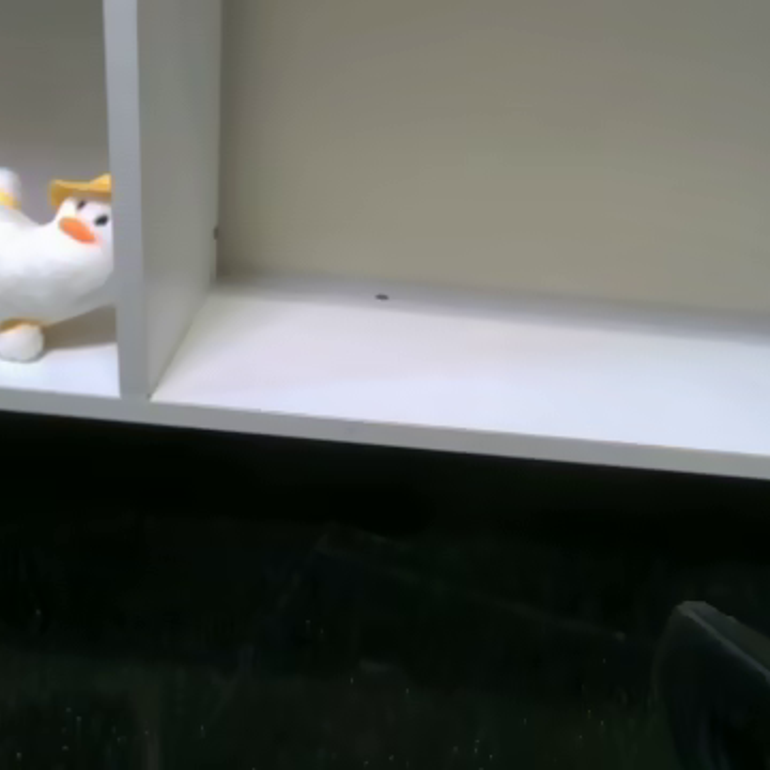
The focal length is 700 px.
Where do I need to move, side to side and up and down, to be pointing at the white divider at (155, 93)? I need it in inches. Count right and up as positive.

-2.9, 1.8

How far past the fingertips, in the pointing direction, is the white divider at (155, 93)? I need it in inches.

9.2

